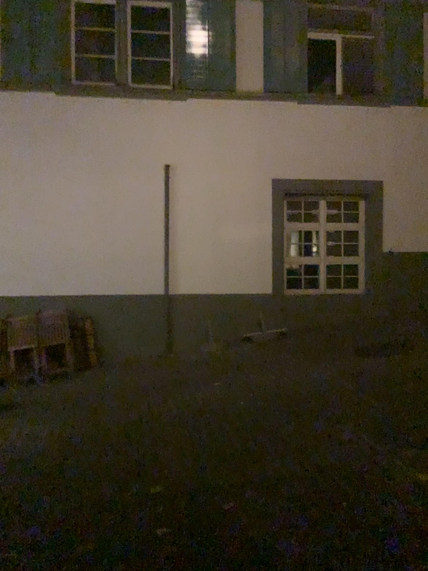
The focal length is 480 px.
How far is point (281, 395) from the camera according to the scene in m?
4.76

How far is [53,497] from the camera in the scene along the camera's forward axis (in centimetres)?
327

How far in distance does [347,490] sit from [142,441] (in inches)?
72.6

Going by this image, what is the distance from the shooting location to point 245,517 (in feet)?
9.21

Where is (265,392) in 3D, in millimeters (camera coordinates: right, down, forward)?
(533, 1156, 4875)

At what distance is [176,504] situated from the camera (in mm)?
3023

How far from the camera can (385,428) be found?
380cm

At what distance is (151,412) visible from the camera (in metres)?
4.76

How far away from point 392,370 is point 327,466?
2034mm

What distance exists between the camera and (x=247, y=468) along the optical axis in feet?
11.2

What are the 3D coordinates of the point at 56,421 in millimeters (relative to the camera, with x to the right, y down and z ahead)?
(-1575, 1424, 4781)

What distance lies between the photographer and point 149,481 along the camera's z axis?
337 cm

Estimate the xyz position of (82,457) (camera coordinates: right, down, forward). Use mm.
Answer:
(-1072, 1461, 3922)

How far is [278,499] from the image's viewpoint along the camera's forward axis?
294 cm
